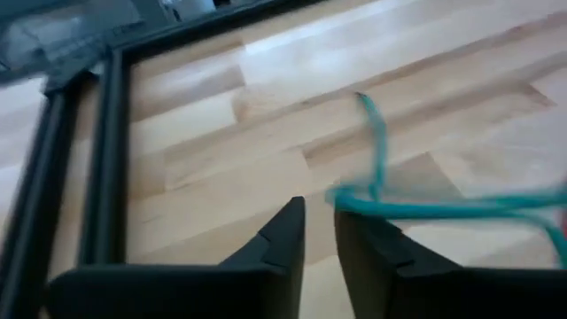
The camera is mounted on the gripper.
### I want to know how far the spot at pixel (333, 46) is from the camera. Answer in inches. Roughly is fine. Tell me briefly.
The spot at pixel (333, 46) sits 11 in from the camera.

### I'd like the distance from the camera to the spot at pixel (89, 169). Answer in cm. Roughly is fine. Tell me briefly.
Along the camera's viewing axis, the spot at pixel (89, 169) is 22 cm out.

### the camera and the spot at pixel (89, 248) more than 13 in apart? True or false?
false

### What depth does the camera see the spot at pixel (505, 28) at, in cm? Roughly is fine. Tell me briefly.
From where the picture was taken, the spot at pixel (505, 28) is about 26 cm away.

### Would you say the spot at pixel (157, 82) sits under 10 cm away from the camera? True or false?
false

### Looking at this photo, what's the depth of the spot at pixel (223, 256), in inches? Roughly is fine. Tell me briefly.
From the lens, the spot at pixel (223, 256) is about 7 in away.

